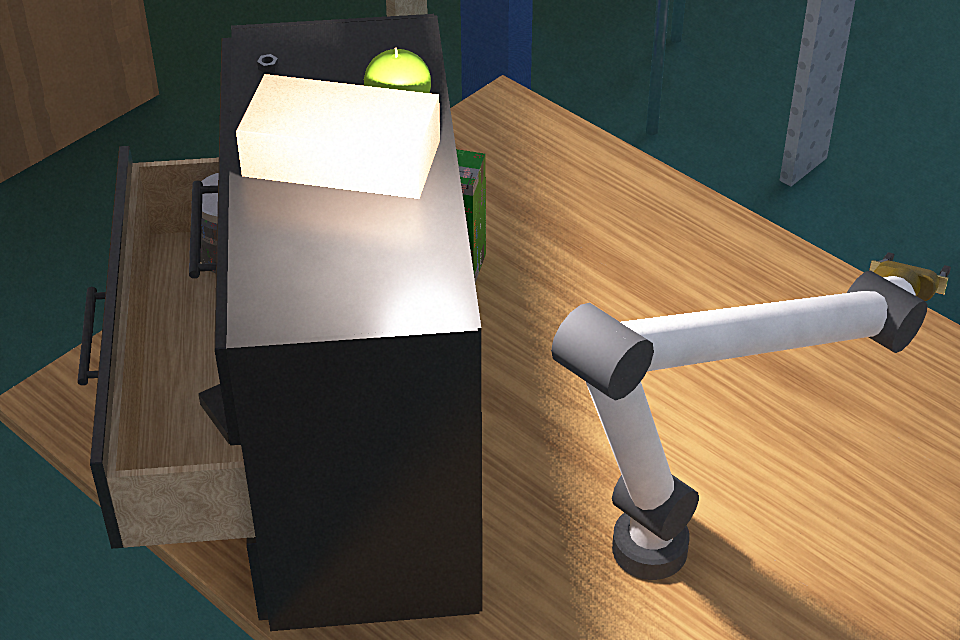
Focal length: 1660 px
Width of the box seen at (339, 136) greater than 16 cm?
no
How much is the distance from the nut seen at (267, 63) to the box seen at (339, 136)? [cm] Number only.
21
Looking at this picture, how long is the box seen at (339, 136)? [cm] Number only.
19
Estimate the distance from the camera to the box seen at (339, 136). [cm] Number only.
160
